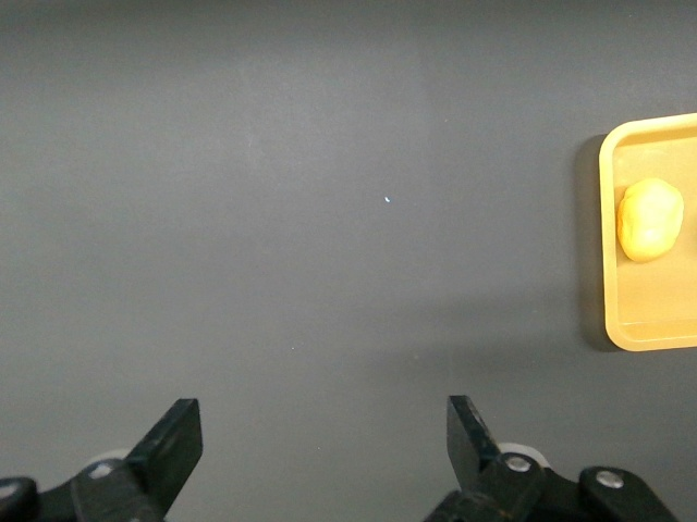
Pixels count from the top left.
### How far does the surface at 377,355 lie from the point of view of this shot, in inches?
21.3

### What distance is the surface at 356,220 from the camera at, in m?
0.520

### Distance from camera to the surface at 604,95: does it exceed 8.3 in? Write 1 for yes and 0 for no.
1

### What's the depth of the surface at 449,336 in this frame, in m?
0.532

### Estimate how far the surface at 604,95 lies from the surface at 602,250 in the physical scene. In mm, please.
179

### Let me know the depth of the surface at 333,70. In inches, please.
19.6

